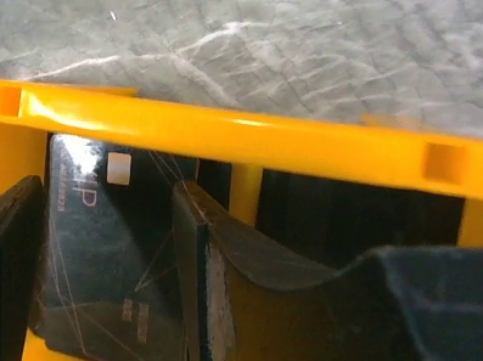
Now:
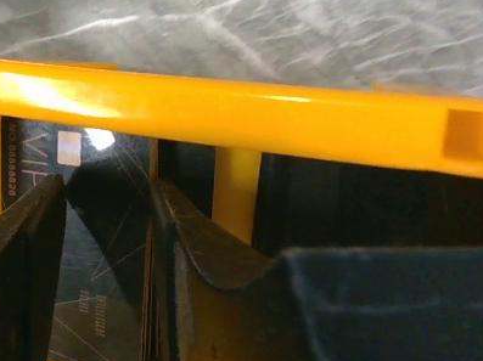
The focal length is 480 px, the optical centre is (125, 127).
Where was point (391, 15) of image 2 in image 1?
[328, 54]
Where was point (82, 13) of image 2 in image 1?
[70, 54]
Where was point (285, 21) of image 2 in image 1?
[243, 59]
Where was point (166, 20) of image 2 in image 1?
[143, 59]
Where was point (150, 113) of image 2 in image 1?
moved
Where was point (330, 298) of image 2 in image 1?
on the gripper
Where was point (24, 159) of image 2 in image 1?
moved
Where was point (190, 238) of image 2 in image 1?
on the gripper
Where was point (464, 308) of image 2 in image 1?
on the gripper
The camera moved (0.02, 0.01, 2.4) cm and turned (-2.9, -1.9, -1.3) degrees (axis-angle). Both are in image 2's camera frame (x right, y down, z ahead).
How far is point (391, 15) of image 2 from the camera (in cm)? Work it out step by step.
In image 1: (328, 54)
Lens distortion: small
Without the rotation = (328, 54) rotated by (2.9, 1.9, 1.3) degrees = (351, 33)
Disparity in x = 351 - 391 = -40 px
Pixels from centre = 351 - 125 = 226 px
Depth = (focal length * move right - pixels from centre * move ahead) / disparity = (480 * 0.02 - 226 * 2.4) / (-40) = (9.6 - 542.4) / (-40) = -532.8 / (-40) = 13.3 cm
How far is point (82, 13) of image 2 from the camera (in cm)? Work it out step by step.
In image 1: (70, 54)
Lens distortion: small
Without the rotation = (70, 54) rotated by (2.9, 1.9, 1.3) degrees = (88, 28)
Disparity in y = 28 - 13 = 15 px
Pixels from centre = 28 - 127 = -99 px
Depth = (focal length * move down - pixels from centre * move ahead) / disparity = (480 * 0.01 - (-99) * 2.4) / 15 = (4.8 - (-237.6)) / 15 = 242.4 / 15 = 16.2 cm
